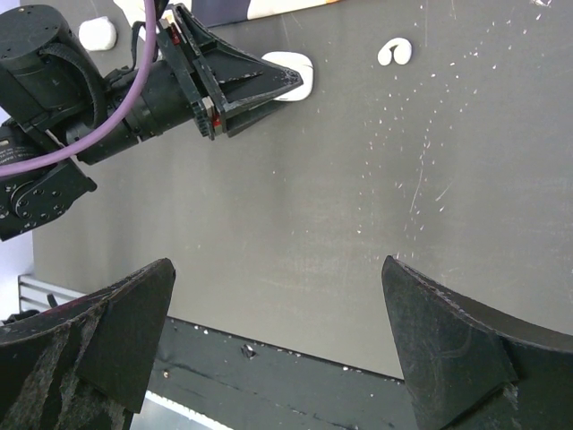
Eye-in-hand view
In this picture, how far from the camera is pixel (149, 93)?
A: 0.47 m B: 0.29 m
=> B
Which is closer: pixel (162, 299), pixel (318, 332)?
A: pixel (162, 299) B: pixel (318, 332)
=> A
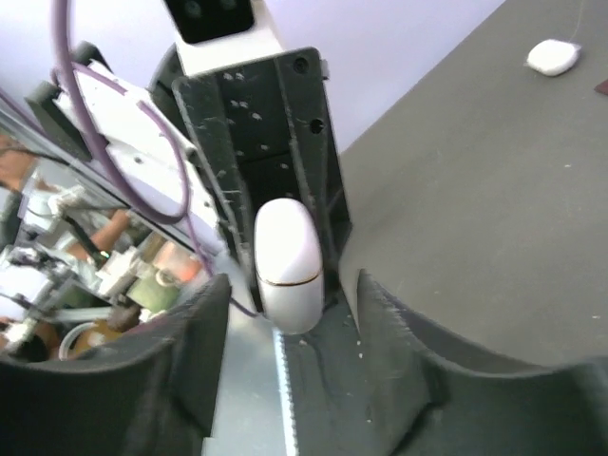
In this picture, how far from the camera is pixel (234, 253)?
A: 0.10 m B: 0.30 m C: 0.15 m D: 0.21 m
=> D
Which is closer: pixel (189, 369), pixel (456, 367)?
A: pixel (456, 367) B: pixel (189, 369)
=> A
